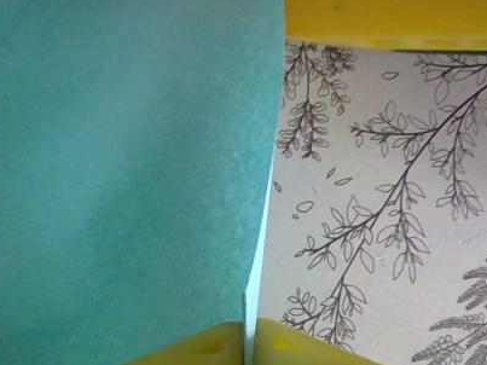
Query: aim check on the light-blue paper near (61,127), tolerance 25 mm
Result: No
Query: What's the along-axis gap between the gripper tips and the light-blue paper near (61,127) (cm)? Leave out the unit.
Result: 5.0
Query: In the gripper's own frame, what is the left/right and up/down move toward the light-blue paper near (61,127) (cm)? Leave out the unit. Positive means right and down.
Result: [-5.0, -2.7]
